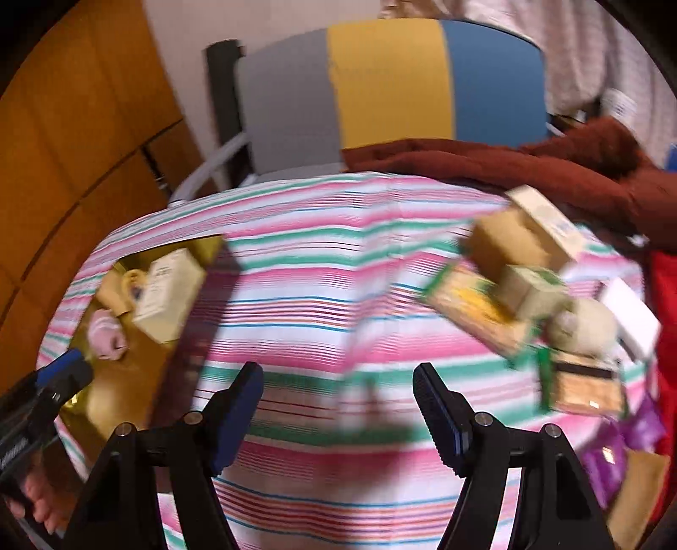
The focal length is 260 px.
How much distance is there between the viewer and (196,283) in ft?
0.911

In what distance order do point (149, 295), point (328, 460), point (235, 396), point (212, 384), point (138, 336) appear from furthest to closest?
1. point (138, 336)
2. point (149, 295)
3. point (212, 384)
4. point (328, 460)
5. point (235, 396)

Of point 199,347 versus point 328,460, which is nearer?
point 328,460

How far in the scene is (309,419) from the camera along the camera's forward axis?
0.182 meters

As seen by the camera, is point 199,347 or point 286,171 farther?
point 286,171

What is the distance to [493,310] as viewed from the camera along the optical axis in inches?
7.28

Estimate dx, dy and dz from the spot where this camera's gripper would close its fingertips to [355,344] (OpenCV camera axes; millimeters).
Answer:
(14, 4, 84)

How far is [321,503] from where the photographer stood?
0.458 ft

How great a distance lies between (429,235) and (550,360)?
18.0 cm

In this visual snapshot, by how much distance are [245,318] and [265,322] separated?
0.025 m

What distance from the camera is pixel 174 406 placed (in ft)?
0.564

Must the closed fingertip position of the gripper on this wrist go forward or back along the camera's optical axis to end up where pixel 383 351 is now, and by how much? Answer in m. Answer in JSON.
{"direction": "forward", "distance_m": 0.071}

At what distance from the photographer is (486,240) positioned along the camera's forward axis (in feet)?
0.684

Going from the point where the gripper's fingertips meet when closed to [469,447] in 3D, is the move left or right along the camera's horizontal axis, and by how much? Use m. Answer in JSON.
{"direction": "right", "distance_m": 0.039}

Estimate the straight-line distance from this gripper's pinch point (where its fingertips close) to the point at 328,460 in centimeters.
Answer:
8.6

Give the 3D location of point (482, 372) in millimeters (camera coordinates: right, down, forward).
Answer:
(113, 59, 175)

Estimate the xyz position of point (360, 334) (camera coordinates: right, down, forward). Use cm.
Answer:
(2.0, 3.2, 21.7)

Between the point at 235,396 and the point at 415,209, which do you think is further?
the point at 415,209

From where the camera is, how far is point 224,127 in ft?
2.860

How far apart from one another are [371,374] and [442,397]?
111mm

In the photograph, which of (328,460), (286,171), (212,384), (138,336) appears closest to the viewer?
(328,460)

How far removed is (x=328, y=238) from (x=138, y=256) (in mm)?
296

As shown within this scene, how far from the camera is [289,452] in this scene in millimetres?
166

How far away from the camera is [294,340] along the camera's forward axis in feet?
0.735

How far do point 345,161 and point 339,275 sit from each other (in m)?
0.351

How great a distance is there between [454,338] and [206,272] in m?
0.230

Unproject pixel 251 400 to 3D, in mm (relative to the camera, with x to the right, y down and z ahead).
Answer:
(-33, 41, 93)
